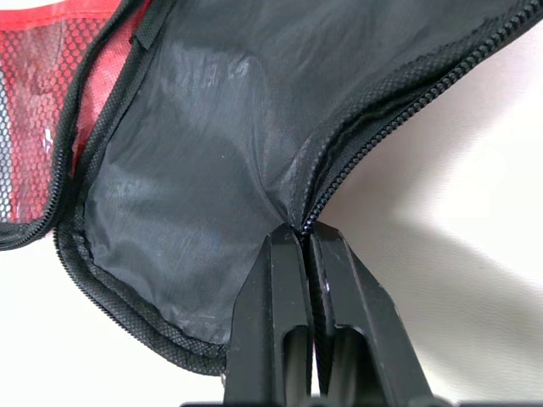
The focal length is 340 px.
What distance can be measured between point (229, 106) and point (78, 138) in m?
0.075

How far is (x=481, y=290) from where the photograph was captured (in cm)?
10.5

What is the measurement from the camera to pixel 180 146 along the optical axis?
133mm

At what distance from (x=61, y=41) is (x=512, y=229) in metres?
0.217

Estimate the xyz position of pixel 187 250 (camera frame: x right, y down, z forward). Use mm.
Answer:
(-28, 17, 120)

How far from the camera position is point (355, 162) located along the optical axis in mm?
82

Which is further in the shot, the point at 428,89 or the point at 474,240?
the point at 474,240

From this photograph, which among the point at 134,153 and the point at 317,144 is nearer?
the point at 317,144

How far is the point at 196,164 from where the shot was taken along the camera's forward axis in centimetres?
12.8

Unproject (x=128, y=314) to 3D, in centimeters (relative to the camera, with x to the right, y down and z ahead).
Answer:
(-5.1, 4.1, 12.2)

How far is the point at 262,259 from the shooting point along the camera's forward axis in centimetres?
7.6

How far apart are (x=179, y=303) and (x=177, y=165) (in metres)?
0.052

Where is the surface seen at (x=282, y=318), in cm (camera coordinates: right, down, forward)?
(0.3, 2.1, 6.2)

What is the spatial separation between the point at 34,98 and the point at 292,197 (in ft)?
0.532

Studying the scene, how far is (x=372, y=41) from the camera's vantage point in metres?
0.105

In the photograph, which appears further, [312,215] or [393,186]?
[393,186]

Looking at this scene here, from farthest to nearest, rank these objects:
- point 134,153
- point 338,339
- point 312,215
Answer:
1. point 134,153
2. point 312,215
3. point 338,339

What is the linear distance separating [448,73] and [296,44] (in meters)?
0.058

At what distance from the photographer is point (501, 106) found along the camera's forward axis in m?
0.111

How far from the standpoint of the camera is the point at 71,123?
0.149 metres

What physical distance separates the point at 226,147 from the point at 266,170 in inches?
0.85

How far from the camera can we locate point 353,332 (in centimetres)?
6.0

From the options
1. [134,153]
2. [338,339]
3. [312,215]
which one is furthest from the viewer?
[134,153]
